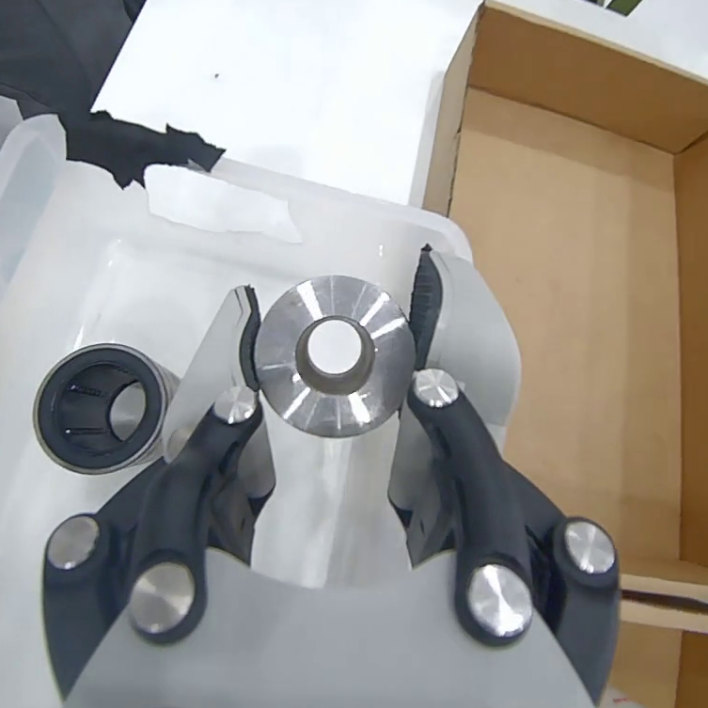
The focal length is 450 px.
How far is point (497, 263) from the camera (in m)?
0.306
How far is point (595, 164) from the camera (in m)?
0.345
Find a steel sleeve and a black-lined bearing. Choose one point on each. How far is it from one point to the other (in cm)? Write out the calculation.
Steel sleeve: pixel (334, 369), depth ≈ 10.9 cm
Black-lined bearing: pixel (95, 414), depth ≈ 19.7 cm
Gap across the image ≈ 11.5 cm
Depth gap = 19.7 - 10.9 = 8.8 cm
Straight-line distance = √(gap across the image² + depth gap²) = √(11.5² + 8.8²) = 14.5 cm
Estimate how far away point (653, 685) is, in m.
0.245
